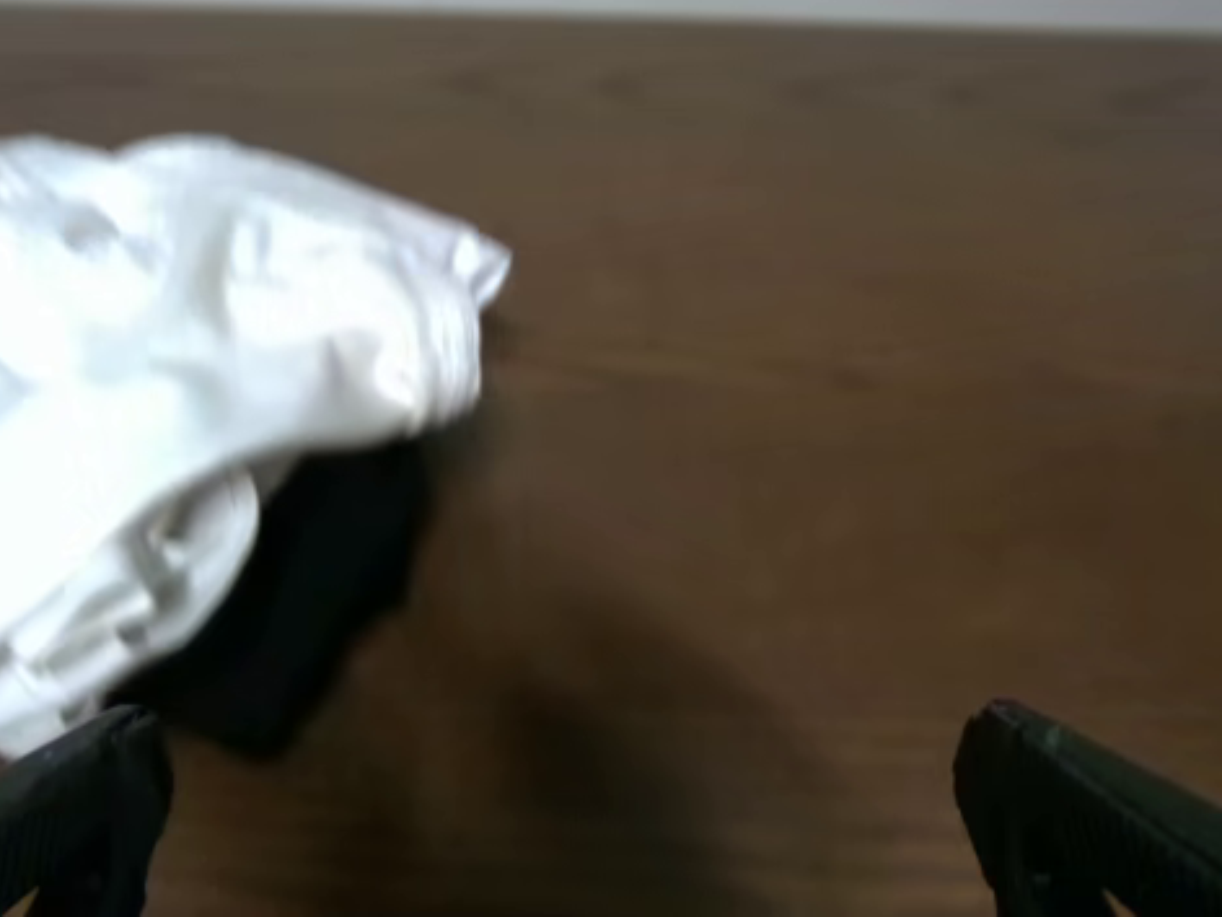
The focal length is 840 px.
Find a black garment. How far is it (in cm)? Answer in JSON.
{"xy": [236, 687], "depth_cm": 20.5}
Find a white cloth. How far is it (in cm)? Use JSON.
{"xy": [63, 330], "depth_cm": 21.7}
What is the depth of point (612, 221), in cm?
39.1
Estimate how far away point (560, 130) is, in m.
0.45
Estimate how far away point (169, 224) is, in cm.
23.6
